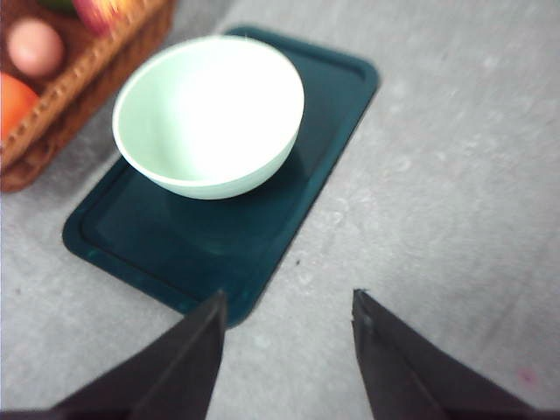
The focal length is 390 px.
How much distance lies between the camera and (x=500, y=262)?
0.910 ft

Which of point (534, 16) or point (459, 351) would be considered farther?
point (534, 16)

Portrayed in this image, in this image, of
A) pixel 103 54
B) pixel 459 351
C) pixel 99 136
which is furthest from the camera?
pixel 99 136

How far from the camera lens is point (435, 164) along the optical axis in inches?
12.51

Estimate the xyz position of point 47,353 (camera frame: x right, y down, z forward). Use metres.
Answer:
(-0.163, 0.098, 0.269)

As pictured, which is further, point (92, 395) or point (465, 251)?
point (465, 251)

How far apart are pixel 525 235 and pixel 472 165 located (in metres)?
0.066

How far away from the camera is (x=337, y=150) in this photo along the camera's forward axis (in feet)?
1.062

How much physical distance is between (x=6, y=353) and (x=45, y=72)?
0.819 ft

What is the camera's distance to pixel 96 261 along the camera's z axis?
0.959ft

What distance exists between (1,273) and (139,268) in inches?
4.27

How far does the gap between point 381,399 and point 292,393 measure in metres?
0.167

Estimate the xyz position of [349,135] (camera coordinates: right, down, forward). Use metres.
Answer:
(0.052, -0.062, 0.330)

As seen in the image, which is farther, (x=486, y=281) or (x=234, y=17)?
(x=234, y=17)

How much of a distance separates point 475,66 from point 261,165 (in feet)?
0.793

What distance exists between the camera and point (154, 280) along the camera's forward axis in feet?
0.925

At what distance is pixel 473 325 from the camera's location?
25.9 cm

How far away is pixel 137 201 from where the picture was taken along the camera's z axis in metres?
0.318

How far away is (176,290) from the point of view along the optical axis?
27.6cm

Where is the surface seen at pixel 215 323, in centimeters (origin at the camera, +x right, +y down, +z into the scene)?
(-1.9, 3.0, 10.5)

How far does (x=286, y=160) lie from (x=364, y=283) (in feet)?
0.388

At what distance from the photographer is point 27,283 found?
29.4 cm

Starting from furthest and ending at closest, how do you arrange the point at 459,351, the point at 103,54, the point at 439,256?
the point at 103,54 > the point at 439,256 > the point at 459,351
